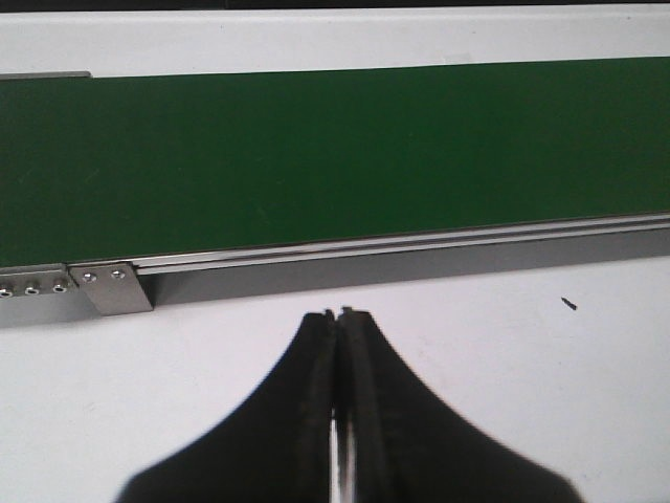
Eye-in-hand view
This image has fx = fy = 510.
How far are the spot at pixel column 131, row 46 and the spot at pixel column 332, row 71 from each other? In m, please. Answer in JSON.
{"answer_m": 0.215}
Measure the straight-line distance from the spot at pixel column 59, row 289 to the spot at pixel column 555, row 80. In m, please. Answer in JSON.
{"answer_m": 0.381}
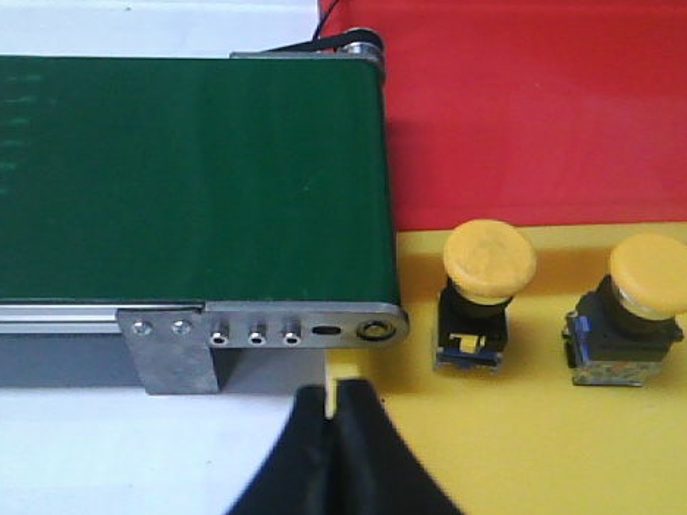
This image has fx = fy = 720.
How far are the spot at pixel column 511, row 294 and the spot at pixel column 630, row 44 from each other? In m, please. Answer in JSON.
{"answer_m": 0.294}
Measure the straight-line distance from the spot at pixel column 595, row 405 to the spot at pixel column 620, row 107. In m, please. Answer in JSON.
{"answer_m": 0.210}
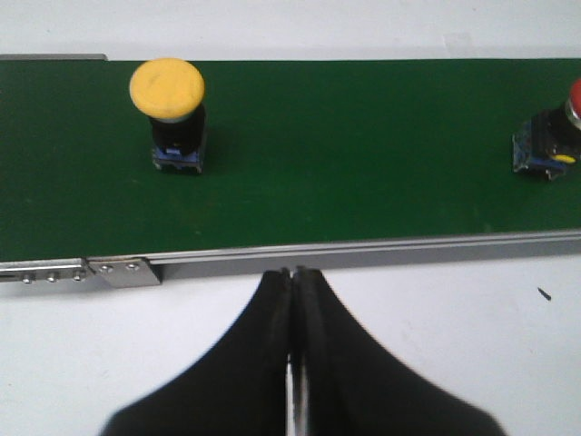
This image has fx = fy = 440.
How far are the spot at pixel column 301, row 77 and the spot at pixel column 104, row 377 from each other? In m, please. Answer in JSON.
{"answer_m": 0.252}
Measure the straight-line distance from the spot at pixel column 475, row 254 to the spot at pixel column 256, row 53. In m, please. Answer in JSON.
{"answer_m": 0.266}
